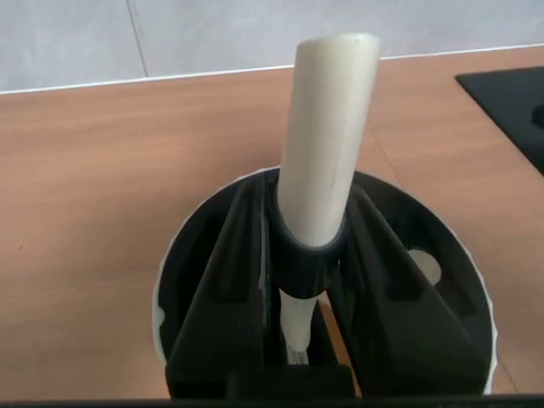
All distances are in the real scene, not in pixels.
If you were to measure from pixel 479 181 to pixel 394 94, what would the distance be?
182mm

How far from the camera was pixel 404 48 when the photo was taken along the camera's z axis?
2.057 feet

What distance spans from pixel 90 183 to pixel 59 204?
0.142ft

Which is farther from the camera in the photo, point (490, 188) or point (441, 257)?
point (490, 188)

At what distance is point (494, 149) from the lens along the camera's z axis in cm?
42.8

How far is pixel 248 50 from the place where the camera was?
2.013 ft

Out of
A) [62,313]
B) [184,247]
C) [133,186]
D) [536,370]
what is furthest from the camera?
[133,186]

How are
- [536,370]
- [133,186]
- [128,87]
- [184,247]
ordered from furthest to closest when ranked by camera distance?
[128,87], [133,186], [536,370], [184,247]

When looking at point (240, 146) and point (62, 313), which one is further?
point (240, 146)

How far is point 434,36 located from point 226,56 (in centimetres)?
35.1

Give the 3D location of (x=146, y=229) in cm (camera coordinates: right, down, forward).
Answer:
(-14.2, 2.9, 41.7)

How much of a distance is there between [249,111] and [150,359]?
1.215ft

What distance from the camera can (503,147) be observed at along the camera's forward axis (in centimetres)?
42.7

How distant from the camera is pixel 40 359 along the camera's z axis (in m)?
0.323

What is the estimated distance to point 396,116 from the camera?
476mm

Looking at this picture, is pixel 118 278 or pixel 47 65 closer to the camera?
pixel 118 278

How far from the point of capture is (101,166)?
18.57 inches

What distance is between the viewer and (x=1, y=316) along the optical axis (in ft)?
1.126

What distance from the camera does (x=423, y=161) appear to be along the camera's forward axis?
0.423 metres

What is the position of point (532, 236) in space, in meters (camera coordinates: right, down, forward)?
(0.246, 0.031, 0.342)

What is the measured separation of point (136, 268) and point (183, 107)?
275 mm

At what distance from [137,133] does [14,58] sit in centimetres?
22.9

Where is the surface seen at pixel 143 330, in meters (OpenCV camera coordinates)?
(-0.122, 0.119, 0.347)
